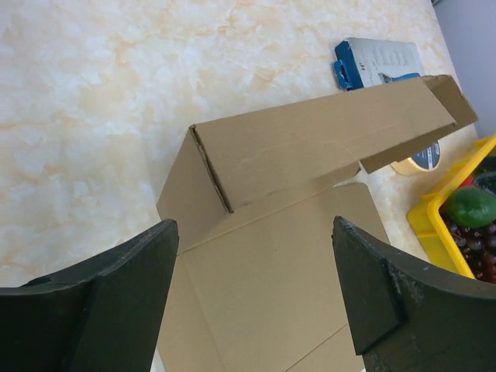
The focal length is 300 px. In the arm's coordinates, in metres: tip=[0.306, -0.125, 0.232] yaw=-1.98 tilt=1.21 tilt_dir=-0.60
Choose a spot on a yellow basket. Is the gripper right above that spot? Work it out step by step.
Yellow basket: pixel (424, 217)
Going straight down, the gripper lands at: (171, 255)
Error right in the picture ~ 0.393 m
Error up in the picture ~ 0.070 m
Picture right, in the arm's axes = (cos(yaw), sin(yaw)) = (cos(-1.98), sin(-1.98)) = (-0.398, -0.917)
Picture up, in the arm's axes = (-sin(yaw), cos(yaw)) = (0.917, -0.398)
Move = error right * picture right + error up * picture up = 0.393 * (-0.398, -0.917) + 0.070 * (0.917, -0.398) = (-0.092, -0.388) m
Goal = tip + move = (0.306, -0.125) + (-0.092, -0.388) = (0.214, -0.513) m
Length of the move = sqrt((-0.092)**2 + (-0.388)**2) = 0.399 m
Lined up (within 0.02 m)? 0.399 >= 0.02, so no
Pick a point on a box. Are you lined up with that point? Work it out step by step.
Box: pixel (256, 304)
Going straight down, the gripper lands at: (171, 255)
Error right in the picture ~ 0.107 m
Error up in the picture ~ -0.054 m
Picture right, in the arm's axes = (cos(yaw), sin(yaw)) = (cos(-1.98), sin(-1.98)) = (-0.398, -0.917)
Picture up, in the arm's axes = (-sin(yaw), cos(yaw)) = (0.917, -0.398)
Move = error right * picture right + error up * picture up = 0.107 * (-0.398, -0.917) + (-0.054) * (0.917, -0.398) = (-0.092, -0.077) m
Goal = tip + move = (0.306, -0.125) + (-0.092, -0.077) = (0.214, -0.202) m
Length of the move = sqrt((-0.092)**2 + (-0.077)**2) = 0.120 m
Lined up (within 0.02 m)? 0.120 >= 0.02, so no
